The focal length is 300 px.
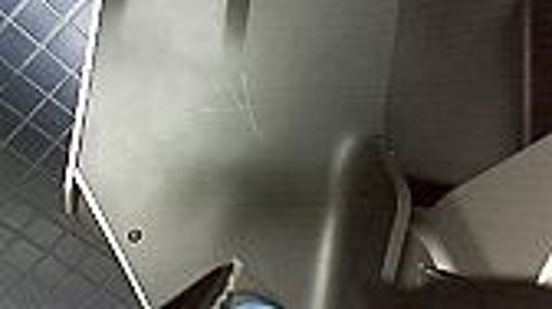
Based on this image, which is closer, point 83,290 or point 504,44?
point 504,44

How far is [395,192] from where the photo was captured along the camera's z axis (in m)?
0.203

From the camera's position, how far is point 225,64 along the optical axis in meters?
0.216

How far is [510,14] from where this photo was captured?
308 millimetres

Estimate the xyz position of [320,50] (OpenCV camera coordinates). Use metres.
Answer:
(0.038, -0.087, 0.230)

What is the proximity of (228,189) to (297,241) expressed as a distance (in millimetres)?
68

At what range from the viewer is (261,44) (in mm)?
221

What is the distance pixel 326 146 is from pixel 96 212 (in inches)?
6.80

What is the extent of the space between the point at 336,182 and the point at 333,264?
65mm

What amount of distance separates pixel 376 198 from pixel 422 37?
17.9cm

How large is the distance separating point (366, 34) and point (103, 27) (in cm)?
19.4

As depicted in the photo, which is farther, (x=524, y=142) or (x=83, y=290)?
(x=83, y=290)

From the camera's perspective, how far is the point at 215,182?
0.713 ft

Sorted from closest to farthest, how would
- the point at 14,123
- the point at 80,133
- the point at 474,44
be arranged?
1. the point at 80,133
2. the point at 474,44
3. the point at 14,123

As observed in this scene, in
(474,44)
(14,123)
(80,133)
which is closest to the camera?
(80,133)

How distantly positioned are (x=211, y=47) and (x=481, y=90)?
0.267 m

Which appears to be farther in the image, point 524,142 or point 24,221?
point 24,221

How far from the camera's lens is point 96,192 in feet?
0.657

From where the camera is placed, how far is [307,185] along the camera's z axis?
0.756ft

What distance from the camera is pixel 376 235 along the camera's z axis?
0.211 metres

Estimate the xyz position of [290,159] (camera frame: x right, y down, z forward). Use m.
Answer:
(0.015, -0.002, 0.227)

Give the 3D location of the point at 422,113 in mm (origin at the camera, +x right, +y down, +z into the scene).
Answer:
(143, -46, 278)

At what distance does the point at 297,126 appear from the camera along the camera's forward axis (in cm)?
22.8
